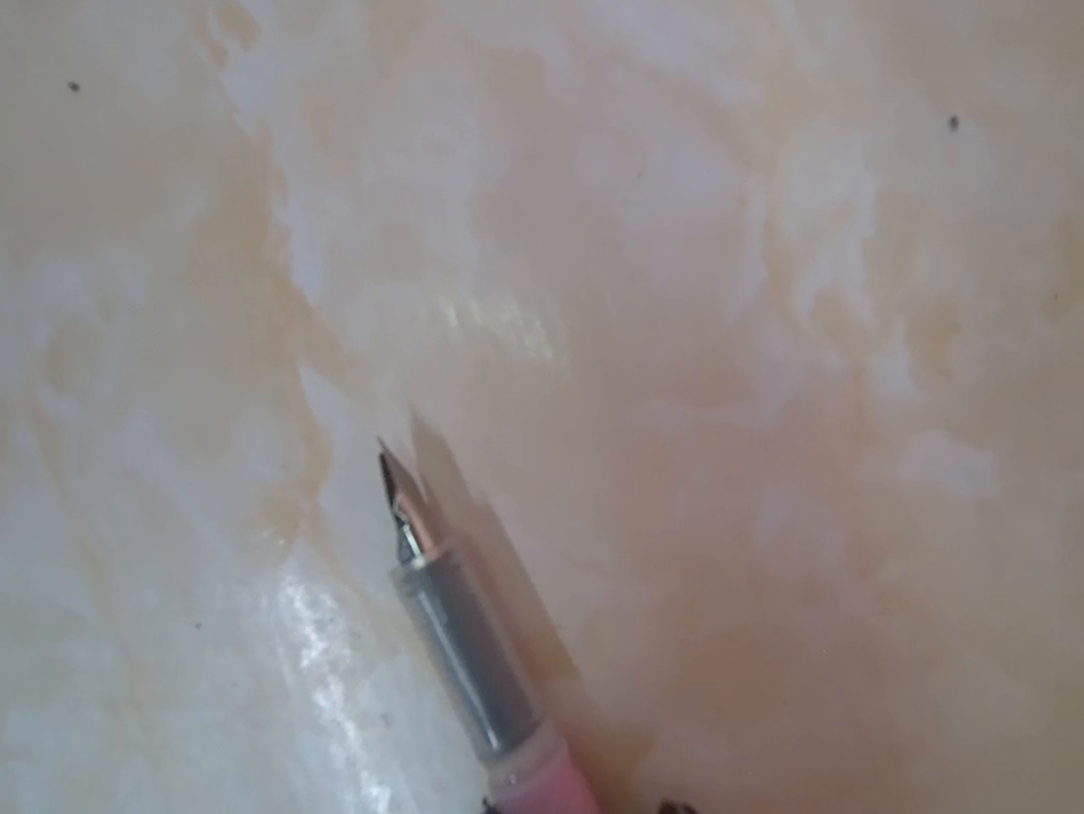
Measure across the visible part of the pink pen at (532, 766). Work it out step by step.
Physical size ≈ 1.2 cm
Edge pixels: (490, 790), (567, 747)
Apparent size = √((567 - 490)² + (790 - 747)²) = 88 px
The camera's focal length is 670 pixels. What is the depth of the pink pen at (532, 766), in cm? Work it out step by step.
Depth = focal length · physical size / apparent size = 670 · 1.2 / 88 = 9.1 cm
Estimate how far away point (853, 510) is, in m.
0.092
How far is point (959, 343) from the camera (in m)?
0.089
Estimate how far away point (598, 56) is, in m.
0.090
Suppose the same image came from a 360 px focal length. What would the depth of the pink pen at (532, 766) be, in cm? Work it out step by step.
Depth = focal length · physical size / apparent size = 360 · 1.2 / 88 = 4.9 cm
